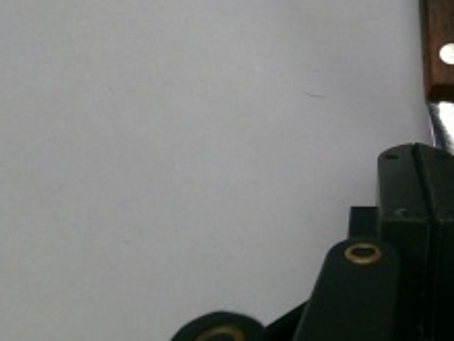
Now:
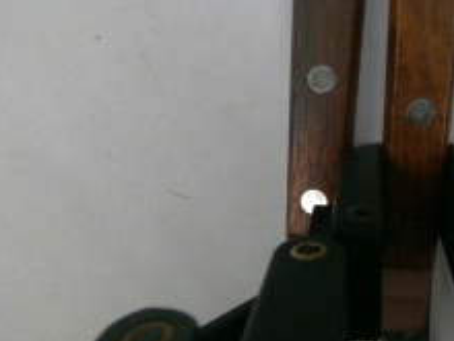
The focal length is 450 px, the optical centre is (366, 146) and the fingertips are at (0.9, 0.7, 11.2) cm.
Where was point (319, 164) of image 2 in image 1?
[452, 24]
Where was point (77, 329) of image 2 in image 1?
[204, 251]
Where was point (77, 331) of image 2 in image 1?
[204, 254]
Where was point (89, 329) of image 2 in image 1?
[216, 251]
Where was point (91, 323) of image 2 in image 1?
[220, 242]
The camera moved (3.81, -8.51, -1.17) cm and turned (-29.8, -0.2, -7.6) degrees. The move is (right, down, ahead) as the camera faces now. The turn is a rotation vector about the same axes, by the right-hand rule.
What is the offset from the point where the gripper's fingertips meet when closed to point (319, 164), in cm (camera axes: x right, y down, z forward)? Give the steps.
Same point in image 1: (452, 24)
Lens distortion: small
With the camera's turn undone = (452, 24) rotated by (29.8, 0.2, 7.6) degrees = (525, -282)
Shift in y = -282 − 164 = -446 px
Pixels from centre = -282 − 146 = -428 px
Depth = (focal length × move down − pixels from centre × move ahead) / shift = (450 × (-8.51) − (-428) × (-1.17)) / (-446) = (-3829.5 − 500.76) / (-446) = -4330.26 / (-446) = 9.7 cm
Right of the camera = (x − centre x) × depth / focal length = (319 − 366) × 9.7 / 450 = -1.0 cm
Down from the camera = (y − centre y) × depth / focal length = (164 − 146) × 9.7 / 450 = 0.4 cm
Offset = (right, down, depth) − fingertips = (-1.0, 0.4, 9.7) − (0.9, 0.7, 11.2) = (-1.9, -0.3, -1.5) cm
Would closing now pinch that exact spot? yes
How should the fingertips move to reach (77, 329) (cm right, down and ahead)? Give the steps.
Same point in image 1: (204, 251)
Lens distortion: small
With the camera's turn undone = (204, 251) rotated by (29.8, 0.2, 7.6) degrees = (204, -12)
Shift in y = -12 − 329 = -341 px
Pixels from centre = -12 − 146 = -158 px
Depth = (focal length × move down − pixels from centre × move ahead) / shift = (450 × (-8.51) − (-158) × (-1.17)) / (-341) = (-3829.5 − 184.86) / (-341) = -4014.36 / (-341) = 11.8 cm
Right of the camera = (x − centre x) × depth / focal length = (77 − 366) × 11.8 / 450 = -7.6 cm
Down from the camera = (y − centre y) × depth / focal length = (329 − 146) × 11.8 / 450 = 4.8 cm
Offset = (right, down, depth) − fingertips = (-7.6, 4.8, 11.8) − (0.9, 0.7, 11.2) = (-8.5, 4.1, 0.6) cm
Would closing now pinch that exact spot? no
